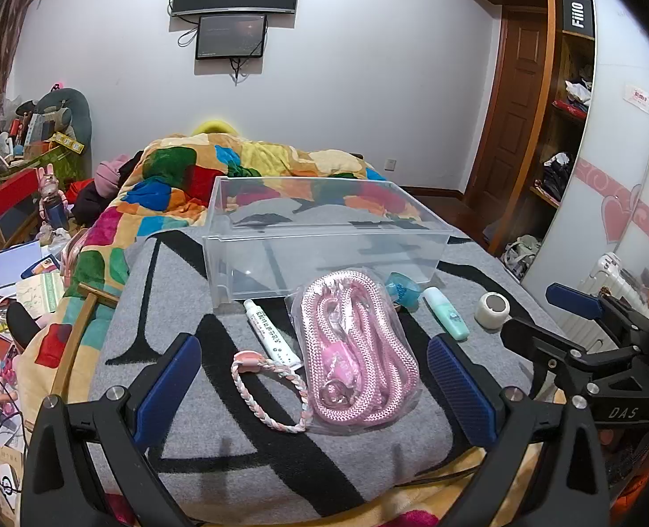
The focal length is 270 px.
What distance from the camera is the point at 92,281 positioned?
37.4 cm

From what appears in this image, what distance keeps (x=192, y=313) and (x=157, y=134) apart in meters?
1.674

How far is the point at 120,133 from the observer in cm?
121.2

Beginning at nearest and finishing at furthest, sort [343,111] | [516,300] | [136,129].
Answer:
[516,300]
[136,129]
[343,111]

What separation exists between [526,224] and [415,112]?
45.72 inches

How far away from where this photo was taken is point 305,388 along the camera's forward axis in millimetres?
178

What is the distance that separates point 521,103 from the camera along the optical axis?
4.736 ft

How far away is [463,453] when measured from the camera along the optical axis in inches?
5.85

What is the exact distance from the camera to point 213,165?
27.87 inches

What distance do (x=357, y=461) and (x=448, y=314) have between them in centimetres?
16.9

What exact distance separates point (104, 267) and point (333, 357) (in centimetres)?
47.9

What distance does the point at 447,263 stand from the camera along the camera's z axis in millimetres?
358

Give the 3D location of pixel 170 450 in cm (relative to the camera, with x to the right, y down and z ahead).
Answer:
(-9.8, 12.2, 12.3)

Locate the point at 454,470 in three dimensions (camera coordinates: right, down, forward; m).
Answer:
(0.099, 0.155, 0.141)

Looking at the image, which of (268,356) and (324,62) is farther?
(324,62)

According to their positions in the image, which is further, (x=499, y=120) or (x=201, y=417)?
(x=499, y=120)

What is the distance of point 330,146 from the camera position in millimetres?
1792

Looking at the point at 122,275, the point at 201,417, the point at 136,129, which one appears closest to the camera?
the point at 201,417

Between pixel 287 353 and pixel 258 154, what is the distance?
2.648 ft

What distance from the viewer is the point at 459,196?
2395 mm

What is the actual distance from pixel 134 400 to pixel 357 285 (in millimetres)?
178

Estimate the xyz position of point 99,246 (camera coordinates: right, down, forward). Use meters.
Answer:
(-0.454, -0.032, 0.413)

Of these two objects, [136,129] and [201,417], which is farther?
[136,129]
